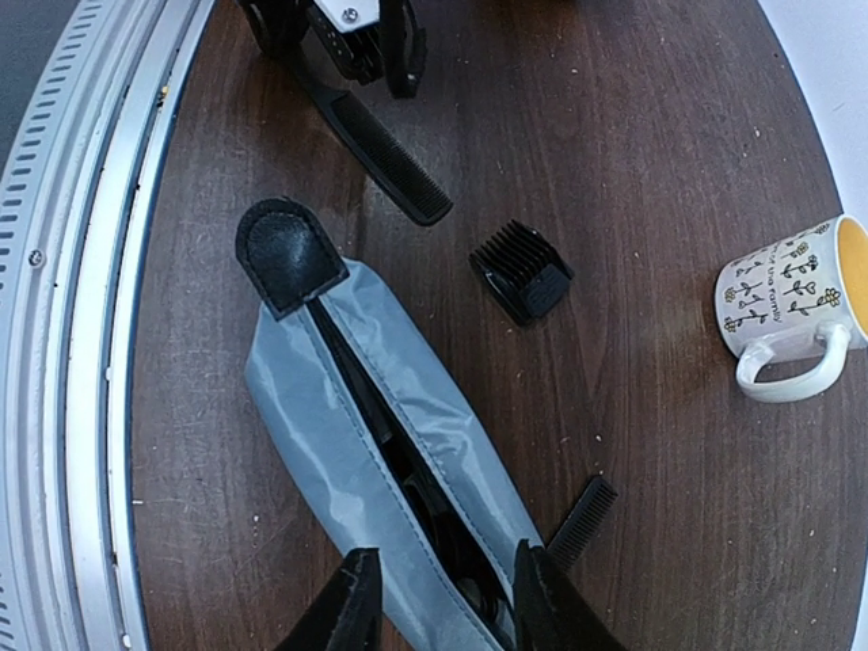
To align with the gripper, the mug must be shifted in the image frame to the left.
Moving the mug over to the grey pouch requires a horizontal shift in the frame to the left.
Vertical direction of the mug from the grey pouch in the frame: up
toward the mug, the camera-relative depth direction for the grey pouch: farther
